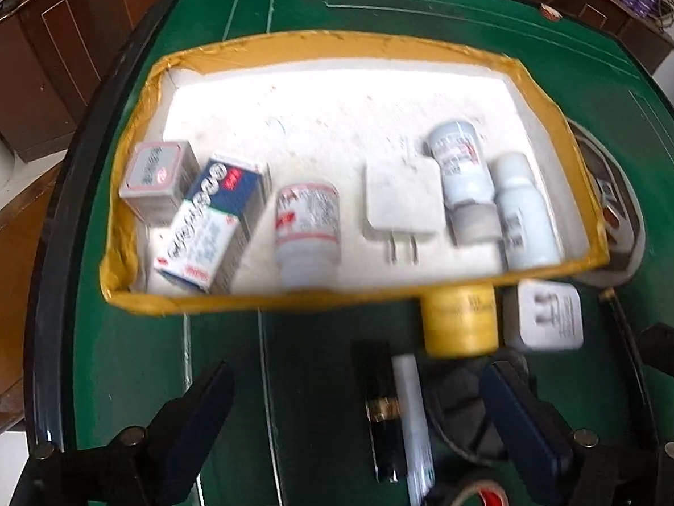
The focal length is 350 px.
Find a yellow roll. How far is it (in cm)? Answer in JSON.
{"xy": [459, 317], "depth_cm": 16.0}
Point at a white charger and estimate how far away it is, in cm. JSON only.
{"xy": [541, 312], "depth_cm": 18.2}
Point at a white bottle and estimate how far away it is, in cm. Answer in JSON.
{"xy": [529, 238], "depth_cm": 18.7}
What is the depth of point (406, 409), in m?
0.17
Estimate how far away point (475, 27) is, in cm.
34.2
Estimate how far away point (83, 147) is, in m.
0.20
